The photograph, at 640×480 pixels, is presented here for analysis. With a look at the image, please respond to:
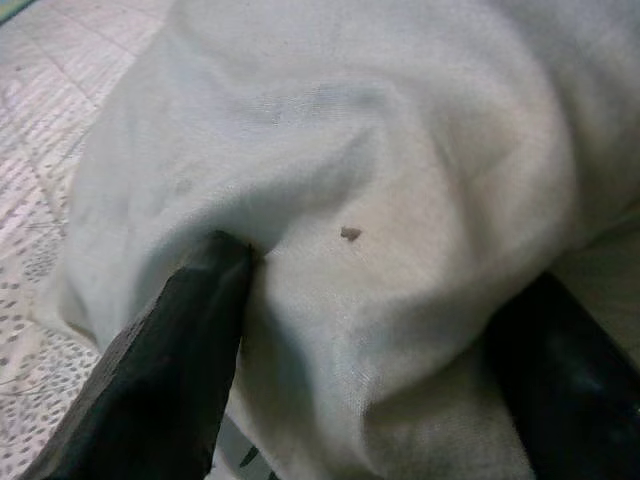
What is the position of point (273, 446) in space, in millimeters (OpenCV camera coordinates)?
(-10, 46, 90)

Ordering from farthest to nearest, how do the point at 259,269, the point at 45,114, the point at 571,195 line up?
the point at 45,114, the point at 259,269, the point at 571,195

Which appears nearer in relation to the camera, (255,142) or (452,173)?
(452,173)

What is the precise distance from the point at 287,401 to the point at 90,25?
96.5cm

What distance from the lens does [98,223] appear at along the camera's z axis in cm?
15.5

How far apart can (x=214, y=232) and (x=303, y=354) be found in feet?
0.116

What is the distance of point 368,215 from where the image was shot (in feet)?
0.233

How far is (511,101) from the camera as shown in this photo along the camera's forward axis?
0.223 feet

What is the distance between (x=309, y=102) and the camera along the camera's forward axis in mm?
88

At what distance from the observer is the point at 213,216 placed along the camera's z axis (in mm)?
92

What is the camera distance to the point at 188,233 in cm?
9.6

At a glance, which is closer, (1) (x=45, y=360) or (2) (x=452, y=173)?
(2) (x=452, y=173)

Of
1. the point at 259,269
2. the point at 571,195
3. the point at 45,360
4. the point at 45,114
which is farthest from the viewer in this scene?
the point at 45,114

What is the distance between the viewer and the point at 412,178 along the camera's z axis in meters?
0.067

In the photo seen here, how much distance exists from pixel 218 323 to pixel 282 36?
0.249 ft

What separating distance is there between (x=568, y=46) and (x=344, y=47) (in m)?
0.044

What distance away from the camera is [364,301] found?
64 millimetres

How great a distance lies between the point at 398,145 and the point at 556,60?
3.1 cm

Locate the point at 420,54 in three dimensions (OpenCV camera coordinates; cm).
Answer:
(2.0, -3.5, 7.9)

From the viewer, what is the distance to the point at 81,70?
62.8cm

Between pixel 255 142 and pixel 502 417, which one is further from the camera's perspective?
pixel 255 142

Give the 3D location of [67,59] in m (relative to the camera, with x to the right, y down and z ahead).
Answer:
(-0.425, -0.302, 0.692)
